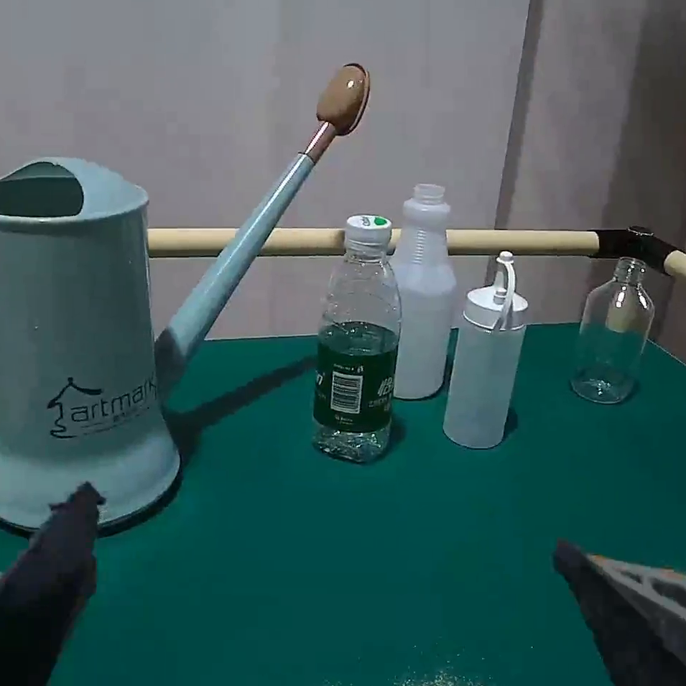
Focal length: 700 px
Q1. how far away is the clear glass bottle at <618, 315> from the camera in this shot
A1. 629 mm

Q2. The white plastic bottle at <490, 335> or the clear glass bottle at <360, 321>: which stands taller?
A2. the clear glass bottle

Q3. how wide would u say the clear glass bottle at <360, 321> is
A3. 57 mm

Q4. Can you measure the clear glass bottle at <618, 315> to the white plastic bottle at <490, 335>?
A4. 172 mm

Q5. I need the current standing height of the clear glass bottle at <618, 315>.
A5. 121 mm

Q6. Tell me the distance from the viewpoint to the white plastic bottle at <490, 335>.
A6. 530 mm

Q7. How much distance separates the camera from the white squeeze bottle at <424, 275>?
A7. 598 mm

